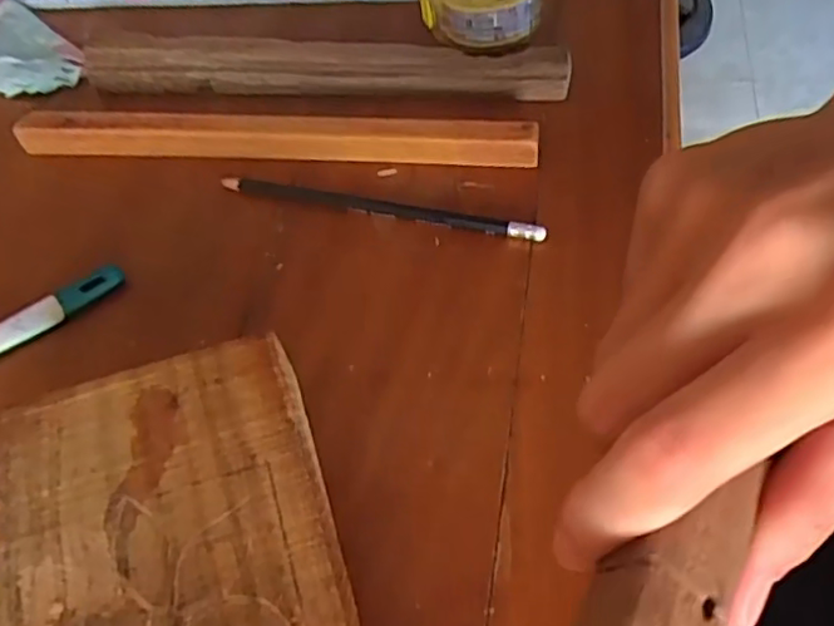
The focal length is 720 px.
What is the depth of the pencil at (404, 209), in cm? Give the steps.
Edges: (221, 181), (548, 235)
Physical span across the line of sight: about 17.3 cm
Span in pixels = sqrt((548 - 221)^2 + (235 - 181)^2) = 331 px
Depth = focal length * physical span / span in pixels = 720 * 17.3 / 331 = 37.6 cm
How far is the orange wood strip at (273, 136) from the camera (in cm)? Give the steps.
Edges: (13, 132), (537, 146)
Physical span across the line of sight: about 29.1 cm
Span in pixels = sqrt((537 - 13)^2 + (146 - 132)^2) = 524 px
Depth = focal length * physical span / span in pixels = 720 * 29.1 / 524 = 40.0 cm
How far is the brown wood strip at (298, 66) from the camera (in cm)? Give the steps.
Edges: (84, 63), (573, 73)
Physical span across the line of sight: about 29.0 cm
Span in pixels = sqrt((573 - 84)^2 + (73 - 63)^2) = 489 px
Depth = focal length * physical span / span in pixels = 720 * 29.0 / 489 = 42.7 cm
